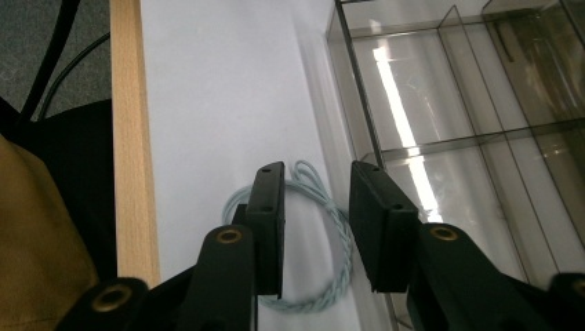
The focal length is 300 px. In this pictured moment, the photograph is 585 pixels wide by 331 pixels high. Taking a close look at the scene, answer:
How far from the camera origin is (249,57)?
0.527ft

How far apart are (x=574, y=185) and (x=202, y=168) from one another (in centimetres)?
18.8

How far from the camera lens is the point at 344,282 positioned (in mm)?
133

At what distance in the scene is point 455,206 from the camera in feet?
0.48

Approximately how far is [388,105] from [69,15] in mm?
289

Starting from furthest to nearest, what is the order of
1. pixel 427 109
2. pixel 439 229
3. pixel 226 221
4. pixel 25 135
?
pixel 25 135
pixel 427 109
pixel 226 221
pixel 439 229

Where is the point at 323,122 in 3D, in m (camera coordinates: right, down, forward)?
(0.016, -0.022, 0.154)

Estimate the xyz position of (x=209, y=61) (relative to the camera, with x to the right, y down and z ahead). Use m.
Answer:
(-0.044, -0.055, 0.158)

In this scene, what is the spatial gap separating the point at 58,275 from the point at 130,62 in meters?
0.14

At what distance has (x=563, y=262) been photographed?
14.5 centimetres

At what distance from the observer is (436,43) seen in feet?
0.57

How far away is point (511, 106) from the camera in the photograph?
16.6 cm

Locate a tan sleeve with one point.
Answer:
(31, 228)

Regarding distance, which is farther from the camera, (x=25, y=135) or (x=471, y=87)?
(x=25, y=135)

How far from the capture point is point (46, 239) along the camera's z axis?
0.19 meters

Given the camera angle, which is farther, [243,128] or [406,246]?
[243,128]

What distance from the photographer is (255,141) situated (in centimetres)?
14.8

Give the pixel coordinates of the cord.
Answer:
[313,184]

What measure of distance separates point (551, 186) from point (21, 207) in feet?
1.01
